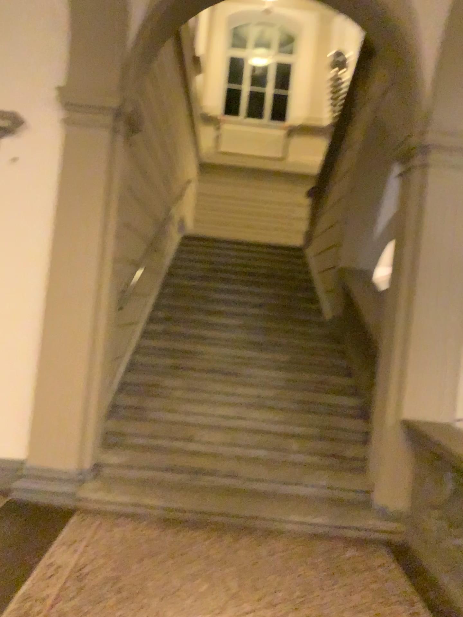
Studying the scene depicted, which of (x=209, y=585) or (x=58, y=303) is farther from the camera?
(x=58, y=303)

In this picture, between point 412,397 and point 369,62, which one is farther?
point 369,62

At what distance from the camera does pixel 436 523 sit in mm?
3219

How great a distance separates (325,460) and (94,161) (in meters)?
2.97

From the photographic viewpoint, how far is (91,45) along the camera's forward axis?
373 cm

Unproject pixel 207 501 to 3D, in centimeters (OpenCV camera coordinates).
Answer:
(-17, 145, 377)

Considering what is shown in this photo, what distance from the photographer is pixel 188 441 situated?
438cm

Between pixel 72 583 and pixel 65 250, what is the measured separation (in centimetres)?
216

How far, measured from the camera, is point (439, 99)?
12.6 ft

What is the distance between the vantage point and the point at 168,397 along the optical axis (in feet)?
16.2

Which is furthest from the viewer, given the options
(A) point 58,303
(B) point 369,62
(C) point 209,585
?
(B) point 369,62

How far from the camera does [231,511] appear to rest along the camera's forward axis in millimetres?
3719

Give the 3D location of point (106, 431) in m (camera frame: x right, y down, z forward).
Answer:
(-1.05, 1.10, 4.39)

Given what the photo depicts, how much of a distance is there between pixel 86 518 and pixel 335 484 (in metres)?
1.86

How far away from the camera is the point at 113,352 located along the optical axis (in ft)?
16.2

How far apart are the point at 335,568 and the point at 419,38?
12.0 ft

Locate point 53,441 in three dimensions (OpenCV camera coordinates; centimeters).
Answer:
(-129, 101, 377)

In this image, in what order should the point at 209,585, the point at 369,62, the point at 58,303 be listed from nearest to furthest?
the point at 209,585 → the point at 58,303 → the point at 369,62

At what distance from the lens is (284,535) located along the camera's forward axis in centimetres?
359

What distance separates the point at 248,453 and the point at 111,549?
1435 millimetres

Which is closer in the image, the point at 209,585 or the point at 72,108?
the point at 209,585

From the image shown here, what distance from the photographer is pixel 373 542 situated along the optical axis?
3.61 m

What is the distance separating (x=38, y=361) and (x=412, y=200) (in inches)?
118
